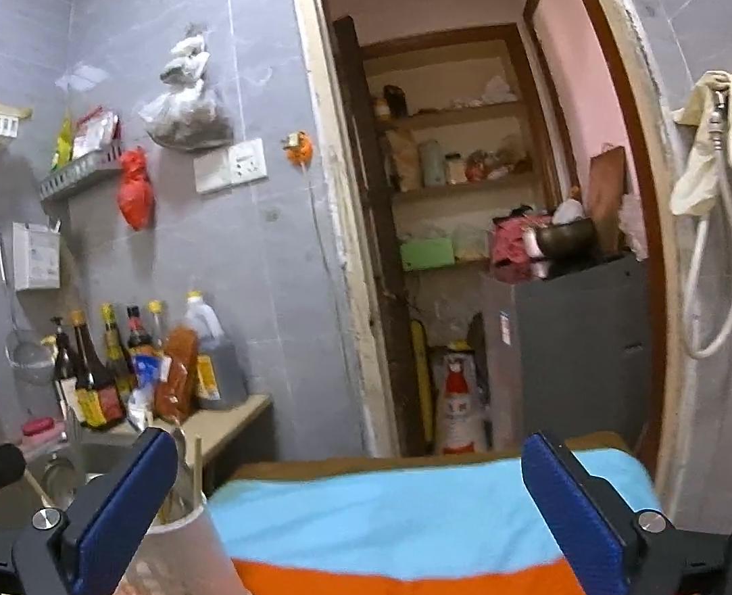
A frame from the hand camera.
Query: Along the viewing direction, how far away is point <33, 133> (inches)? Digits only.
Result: 30.7
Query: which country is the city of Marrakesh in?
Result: Marrakesh is in Morocco.
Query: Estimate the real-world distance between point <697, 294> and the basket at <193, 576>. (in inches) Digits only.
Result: 38.4
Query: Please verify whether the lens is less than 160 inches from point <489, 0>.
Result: yes
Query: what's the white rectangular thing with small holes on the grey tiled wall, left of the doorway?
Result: a power outlet panel
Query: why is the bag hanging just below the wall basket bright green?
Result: It isn't green, the bag hanging there is red.
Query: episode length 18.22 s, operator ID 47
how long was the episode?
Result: 18.22 s
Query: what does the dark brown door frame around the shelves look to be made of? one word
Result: wood
